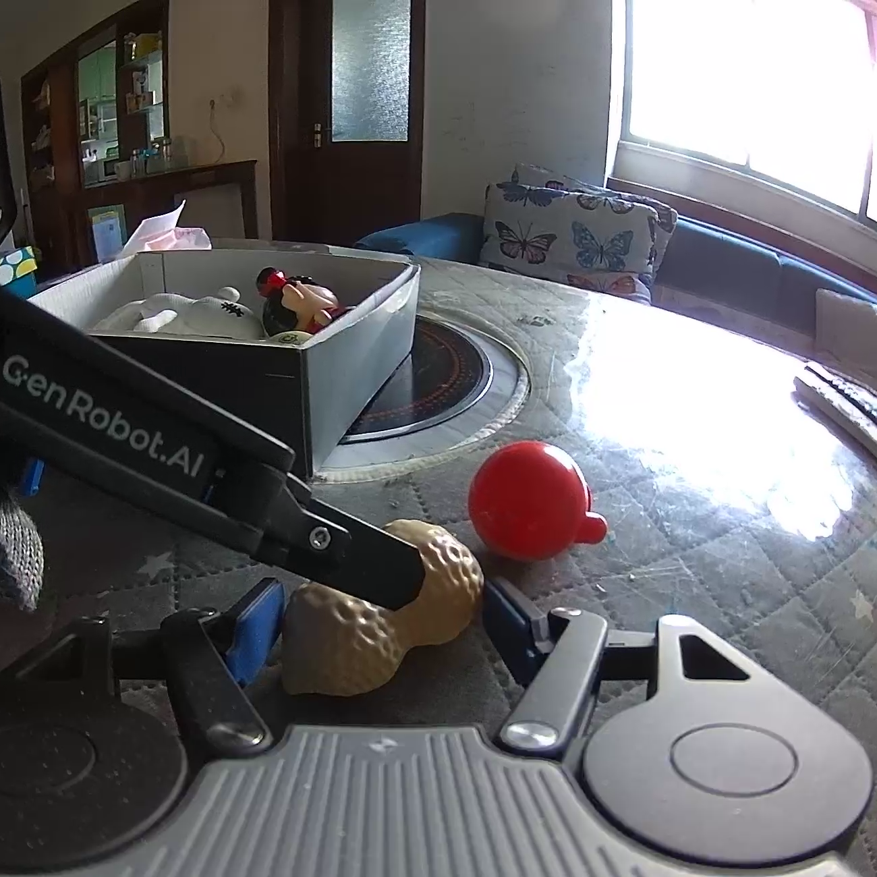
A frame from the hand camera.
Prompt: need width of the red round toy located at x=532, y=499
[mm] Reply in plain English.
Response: To fit around the red round toy located at x=532, y=499, the fingers should spread 46 millimetres.

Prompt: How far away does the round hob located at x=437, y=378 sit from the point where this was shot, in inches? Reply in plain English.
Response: Relative to the camera, the round hob located at x=437, y=378 sits at a depth of 13.3 inches.

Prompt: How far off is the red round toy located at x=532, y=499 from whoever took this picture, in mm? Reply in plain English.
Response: The depth of the red round toy located at x=532, y=499 is 174 millimetres.

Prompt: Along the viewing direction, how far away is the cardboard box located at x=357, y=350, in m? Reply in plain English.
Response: The cardboard box located at x=357, y=350 appears at a camera distance of 0.254 metres.

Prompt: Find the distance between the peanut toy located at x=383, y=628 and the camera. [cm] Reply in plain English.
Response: The estimated depth of the peanut toy located at x=383, y=628 from the camera is 12.4 centimetres.

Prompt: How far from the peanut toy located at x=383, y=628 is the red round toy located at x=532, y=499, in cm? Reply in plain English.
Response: Going straight from the red round toy located at x=532, y=499 to the peanut toy located at x=383, y=628 covers 7.9 centimetres.

